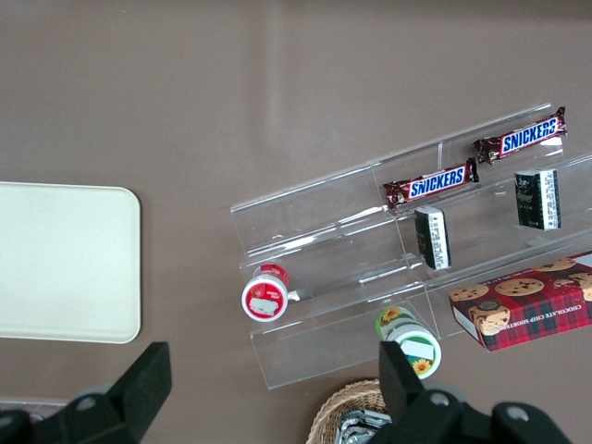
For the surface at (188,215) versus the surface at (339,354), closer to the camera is the surface at (339,354).
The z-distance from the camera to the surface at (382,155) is 57.1 centimetres.
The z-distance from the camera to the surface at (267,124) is 57.2 centimetres.
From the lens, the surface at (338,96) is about 56.5 centimetres away.
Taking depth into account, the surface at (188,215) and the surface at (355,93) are 32.6 centimetres apart.
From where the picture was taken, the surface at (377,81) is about 56.3 centimetres away.
